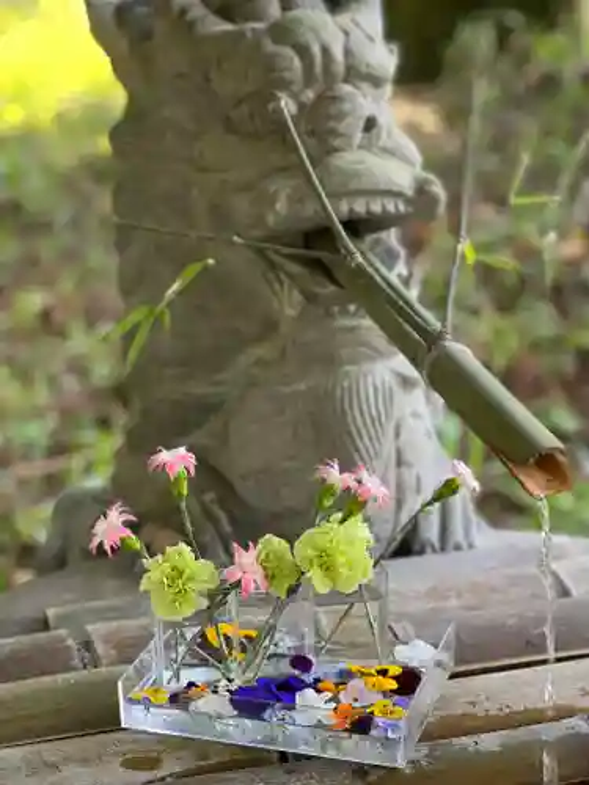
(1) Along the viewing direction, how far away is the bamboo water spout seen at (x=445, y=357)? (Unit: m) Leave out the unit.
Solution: 1.537
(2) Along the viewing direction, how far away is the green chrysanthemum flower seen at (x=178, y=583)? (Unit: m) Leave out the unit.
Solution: 1.425
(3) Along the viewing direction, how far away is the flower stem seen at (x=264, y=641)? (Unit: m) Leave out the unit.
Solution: 1.485
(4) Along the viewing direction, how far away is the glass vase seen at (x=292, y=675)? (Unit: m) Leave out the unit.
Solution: 1.506
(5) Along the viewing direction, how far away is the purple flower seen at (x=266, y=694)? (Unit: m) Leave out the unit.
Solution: 1.463
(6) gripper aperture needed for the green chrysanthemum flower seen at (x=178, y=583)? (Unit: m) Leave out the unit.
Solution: 0.051
